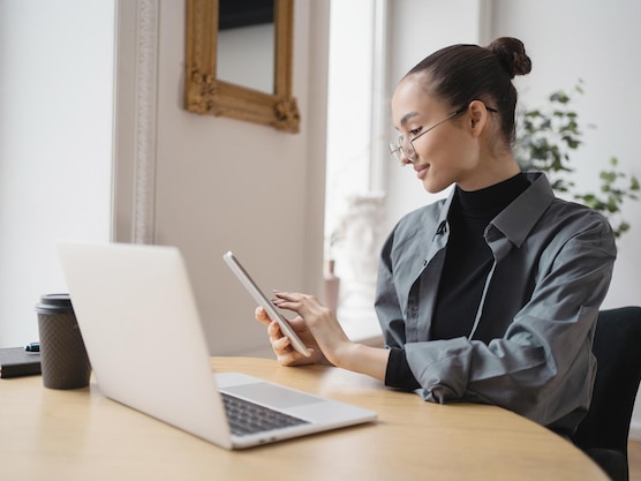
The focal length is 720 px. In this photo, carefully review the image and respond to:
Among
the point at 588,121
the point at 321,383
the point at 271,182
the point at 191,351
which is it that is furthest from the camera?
the point at 588,121

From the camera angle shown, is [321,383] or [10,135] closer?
[321,383]

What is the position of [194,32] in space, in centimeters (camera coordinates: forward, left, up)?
(218, 38, 63)

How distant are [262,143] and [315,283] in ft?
1.97

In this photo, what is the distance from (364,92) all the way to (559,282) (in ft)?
8.79

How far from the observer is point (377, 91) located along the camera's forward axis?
3799mm

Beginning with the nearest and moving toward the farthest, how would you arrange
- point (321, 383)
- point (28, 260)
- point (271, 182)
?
point (321, 383) < point (28, 260) < point (271, 182)

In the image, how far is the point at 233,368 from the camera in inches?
52.9

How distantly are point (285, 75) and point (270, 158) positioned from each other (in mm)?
297

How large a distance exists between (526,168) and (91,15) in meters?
2.04

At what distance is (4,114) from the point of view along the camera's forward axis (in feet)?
6.95

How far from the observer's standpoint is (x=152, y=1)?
80.4 inches

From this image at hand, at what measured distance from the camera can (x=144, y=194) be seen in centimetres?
206

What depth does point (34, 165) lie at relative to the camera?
2.09 metres

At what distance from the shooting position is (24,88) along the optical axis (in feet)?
6.86

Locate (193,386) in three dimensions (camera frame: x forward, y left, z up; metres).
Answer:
(0.84, 0.15, -0.17)

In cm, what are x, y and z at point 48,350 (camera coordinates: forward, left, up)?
(114, 43, -17)

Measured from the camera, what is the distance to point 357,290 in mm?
3610

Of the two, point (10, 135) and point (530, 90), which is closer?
point (10, 135)

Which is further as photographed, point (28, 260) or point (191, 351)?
point (28, 260)

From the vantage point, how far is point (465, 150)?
148 centimetres

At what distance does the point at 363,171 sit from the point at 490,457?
302 cm

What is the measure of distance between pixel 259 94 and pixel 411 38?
1.67m
